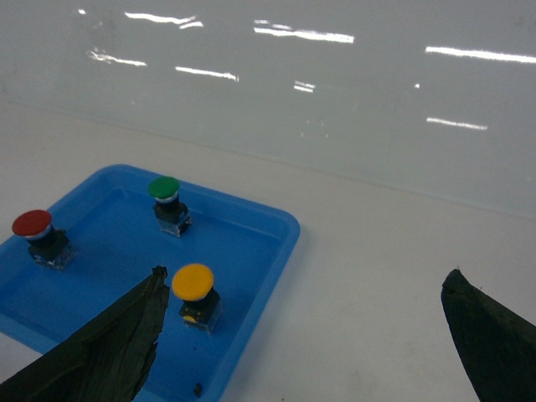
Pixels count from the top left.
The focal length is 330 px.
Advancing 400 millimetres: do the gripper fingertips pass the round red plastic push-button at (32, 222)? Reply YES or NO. YES
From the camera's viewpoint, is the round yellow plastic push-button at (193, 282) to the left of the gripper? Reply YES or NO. YES
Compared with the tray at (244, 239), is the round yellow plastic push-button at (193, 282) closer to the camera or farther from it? closer
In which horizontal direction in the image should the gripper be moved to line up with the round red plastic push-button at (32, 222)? left
